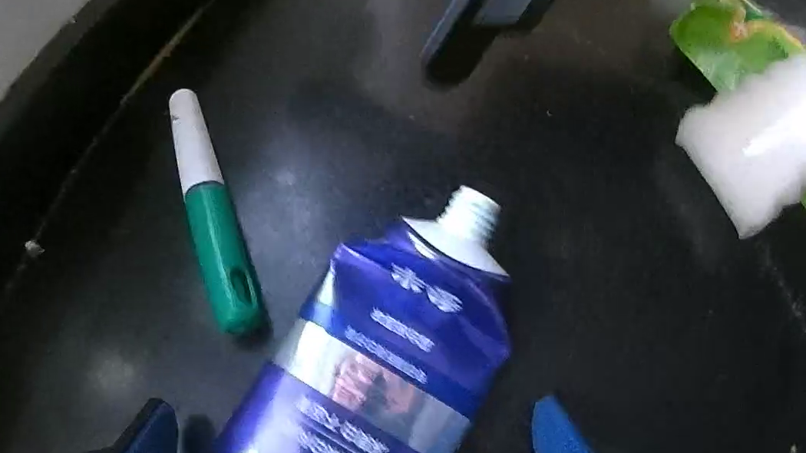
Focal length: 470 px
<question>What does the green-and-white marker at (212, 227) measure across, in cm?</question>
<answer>1.5 cm</answer>
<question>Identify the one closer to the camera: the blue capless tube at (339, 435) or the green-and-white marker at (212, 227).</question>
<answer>the blue capless tube</answer>
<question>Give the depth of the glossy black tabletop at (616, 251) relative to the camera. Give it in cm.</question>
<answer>13.7 cm</answer>
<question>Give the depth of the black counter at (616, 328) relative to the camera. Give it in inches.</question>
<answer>5.0 in</answer>
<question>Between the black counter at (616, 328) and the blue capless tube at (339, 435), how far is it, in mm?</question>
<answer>89 mm</answer>
